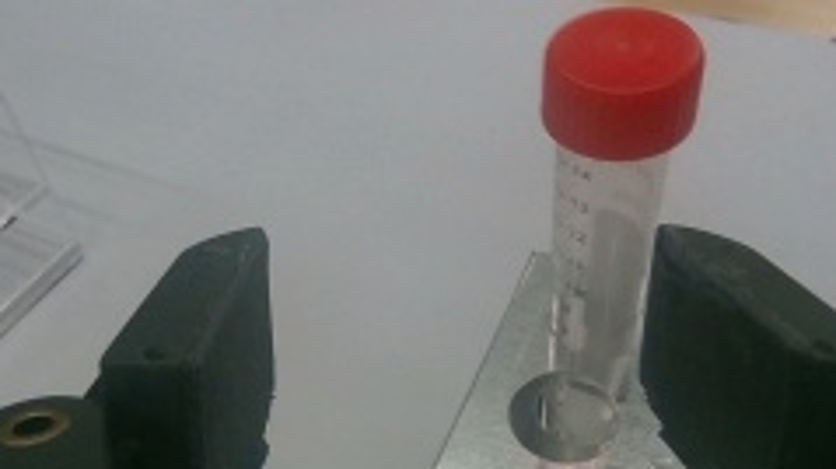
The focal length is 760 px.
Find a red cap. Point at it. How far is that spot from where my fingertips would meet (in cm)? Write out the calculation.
Where the fingertips would meet: pixel (464, 338), depth ≈ 11.2 cm
Red cap: pixel (624, 57), depth ≈ 9.8 cm
Ahead = object depth − fingertip depth = 9.8 − 11.2 = -1.4 cm
Right of the fingertips ≈ 2.0 cm
Down from the fingertips ≈ -3.7 cm
Straight-line distance = √(ahead² + right² + down²) = √((-1.4)² + 2.0² + (-3.7)²) = 4.4 cm
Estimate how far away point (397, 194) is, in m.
0.29
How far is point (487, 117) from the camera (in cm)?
31.7
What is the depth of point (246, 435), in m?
0.09
